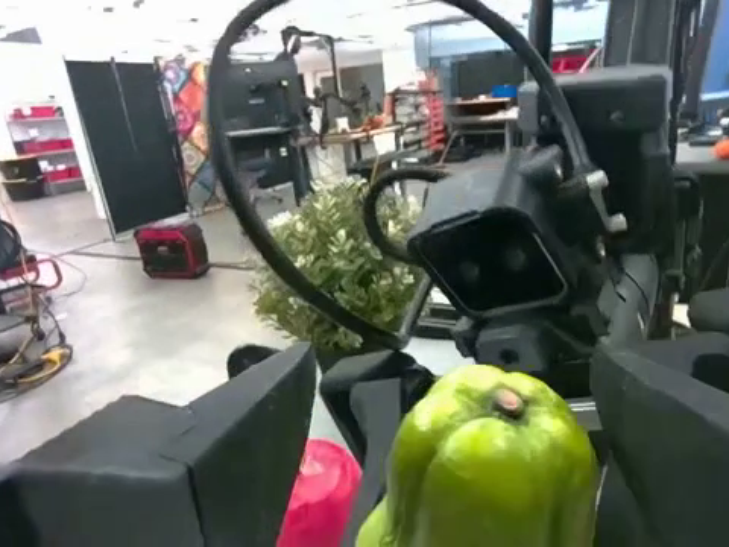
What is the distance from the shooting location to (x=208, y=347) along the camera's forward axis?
8.549 feet

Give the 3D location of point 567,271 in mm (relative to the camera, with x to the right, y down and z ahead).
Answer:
(68, -1, 159)

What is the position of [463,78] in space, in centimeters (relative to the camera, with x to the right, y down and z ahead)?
(107.6, -209.4, 521.0)

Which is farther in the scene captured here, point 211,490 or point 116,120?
point 116,120

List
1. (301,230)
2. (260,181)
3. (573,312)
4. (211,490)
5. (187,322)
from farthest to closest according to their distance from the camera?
(260,181), (187,322), (301,230), (573,312), (211,490)

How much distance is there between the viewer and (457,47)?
201.51 inches

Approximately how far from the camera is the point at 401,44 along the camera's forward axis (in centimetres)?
511.0

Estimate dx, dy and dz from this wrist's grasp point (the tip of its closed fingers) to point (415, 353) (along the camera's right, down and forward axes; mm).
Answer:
(41, 75, 476)

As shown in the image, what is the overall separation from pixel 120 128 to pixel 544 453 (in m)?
5.328

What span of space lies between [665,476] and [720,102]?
91.8 cm

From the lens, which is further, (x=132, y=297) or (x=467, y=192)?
(x=132, y=297)

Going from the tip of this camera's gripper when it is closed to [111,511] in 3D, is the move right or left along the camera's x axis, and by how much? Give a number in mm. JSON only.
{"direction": "left", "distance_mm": 44}

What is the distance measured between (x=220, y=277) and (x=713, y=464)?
375.8cm

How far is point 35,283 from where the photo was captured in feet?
10.599

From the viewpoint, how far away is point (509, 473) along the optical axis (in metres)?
0.094

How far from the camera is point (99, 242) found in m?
4.783

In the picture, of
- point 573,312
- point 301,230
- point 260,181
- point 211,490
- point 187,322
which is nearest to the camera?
point 211,490

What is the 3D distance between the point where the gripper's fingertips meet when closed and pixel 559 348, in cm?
7.3

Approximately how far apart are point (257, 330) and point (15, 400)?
1.083m

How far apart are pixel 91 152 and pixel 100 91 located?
543 mm

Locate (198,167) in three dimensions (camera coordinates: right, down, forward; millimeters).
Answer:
(-1710, -1096, 5300)

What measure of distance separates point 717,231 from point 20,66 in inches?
230.52

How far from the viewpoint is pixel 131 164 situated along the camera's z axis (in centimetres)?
484.7

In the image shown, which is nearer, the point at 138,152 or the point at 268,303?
the point at 268,303

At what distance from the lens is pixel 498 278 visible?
169mm

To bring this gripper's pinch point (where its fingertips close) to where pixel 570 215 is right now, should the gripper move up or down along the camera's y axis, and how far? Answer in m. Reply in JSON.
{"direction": "up", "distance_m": 0.040}

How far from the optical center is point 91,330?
3.006 meters
